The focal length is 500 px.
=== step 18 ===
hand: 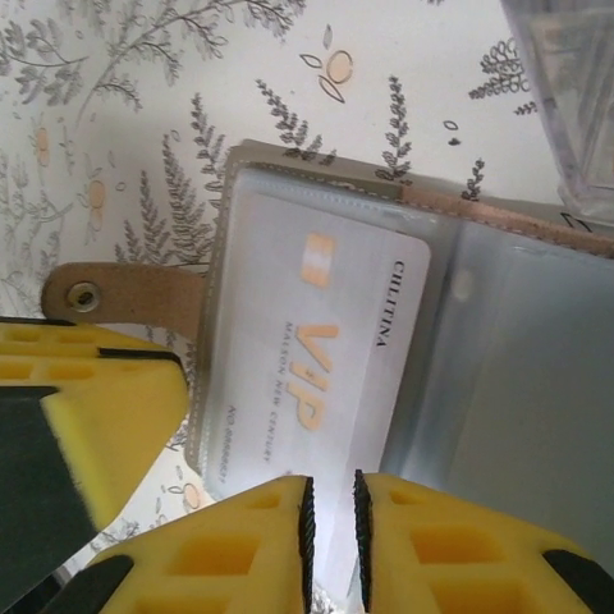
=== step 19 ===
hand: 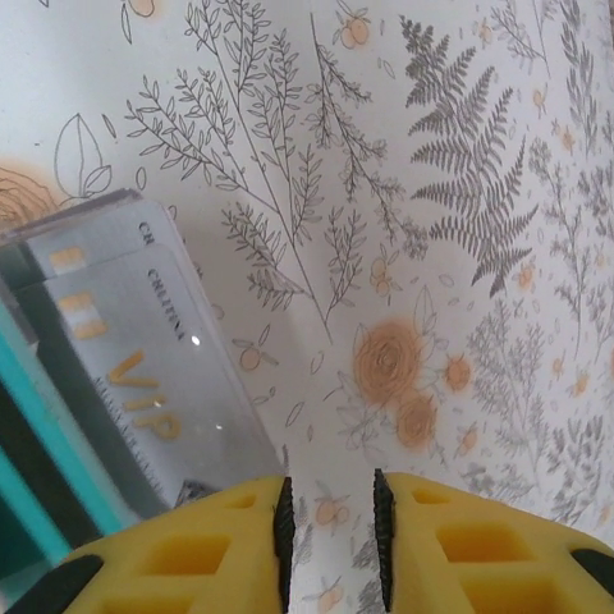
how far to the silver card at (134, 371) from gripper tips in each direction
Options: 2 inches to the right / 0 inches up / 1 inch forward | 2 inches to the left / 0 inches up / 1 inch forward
2 inches to the left / 0 inches up / 1 inch forward
